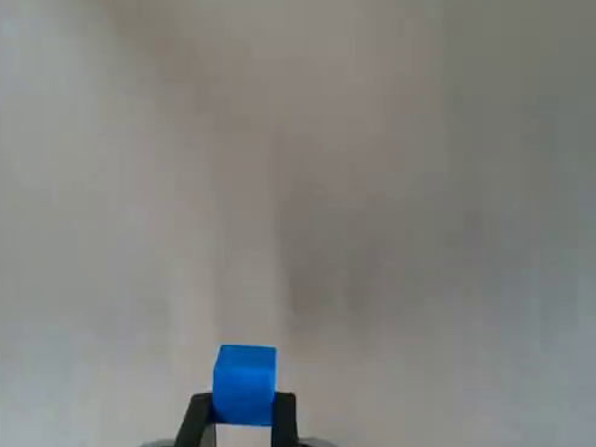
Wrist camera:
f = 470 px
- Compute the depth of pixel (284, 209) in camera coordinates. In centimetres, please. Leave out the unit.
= 23.2
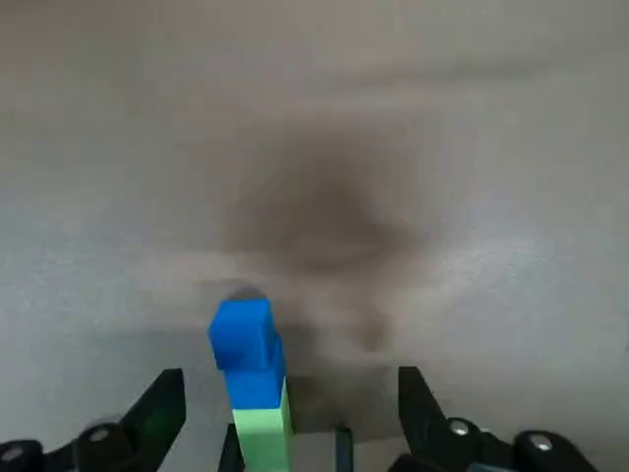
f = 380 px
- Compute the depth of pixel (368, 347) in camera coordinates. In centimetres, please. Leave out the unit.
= 15.7
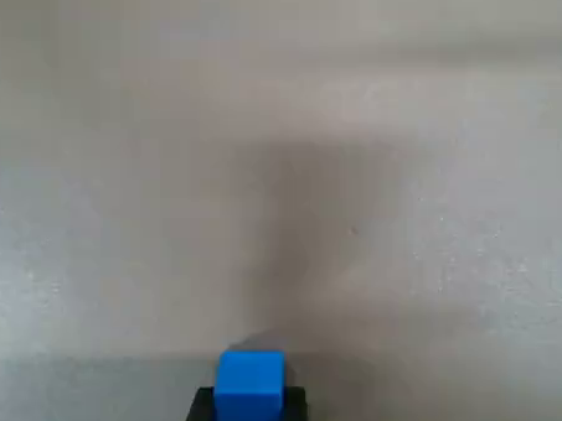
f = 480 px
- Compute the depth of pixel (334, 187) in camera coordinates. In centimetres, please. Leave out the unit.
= 13.4
